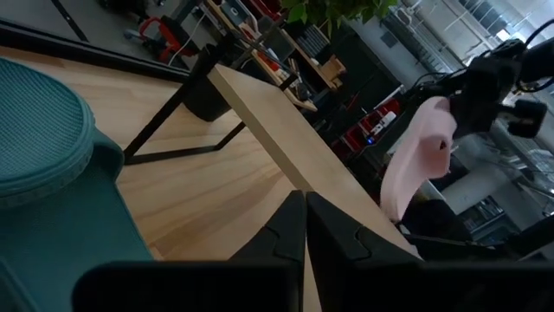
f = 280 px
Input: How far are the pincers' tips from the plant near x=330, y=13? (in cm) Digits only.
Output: 41.4
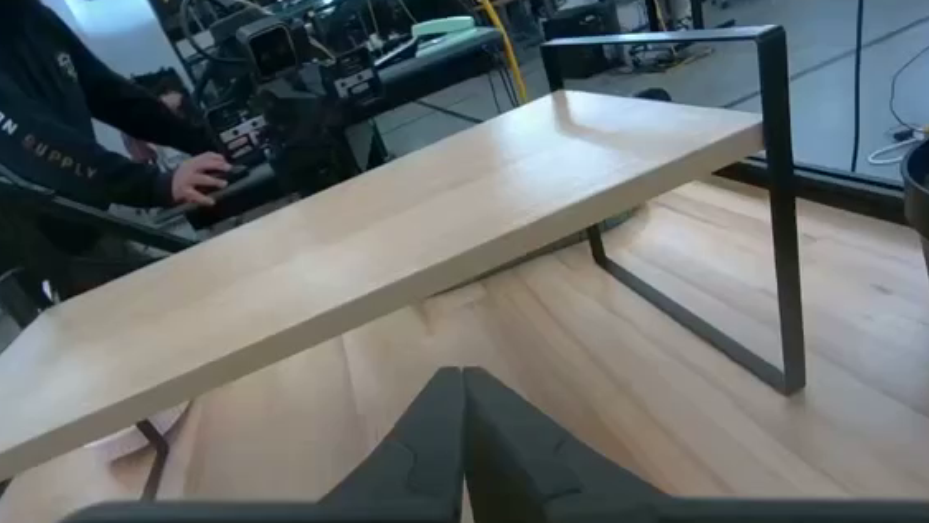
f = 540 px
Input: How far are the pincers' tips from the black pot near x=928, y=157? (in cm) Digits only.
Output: 28.0
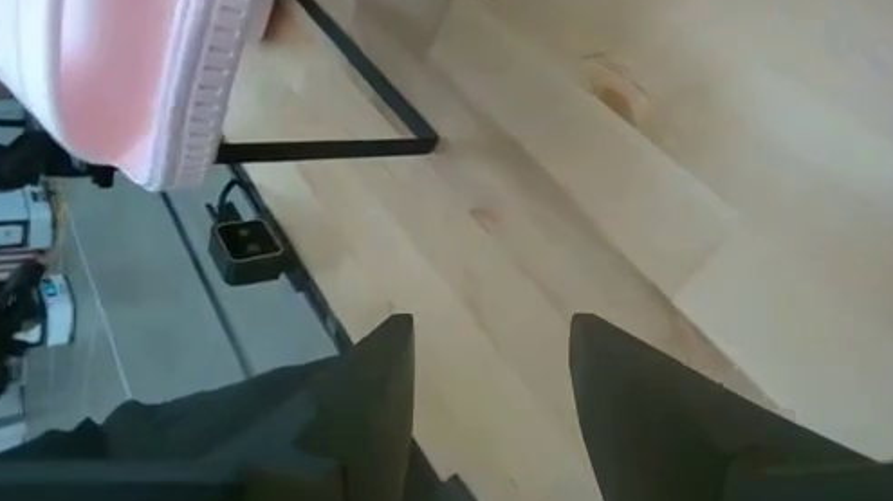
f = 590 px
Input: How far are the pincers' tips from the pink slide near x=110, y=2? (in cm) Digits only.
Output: 13.7
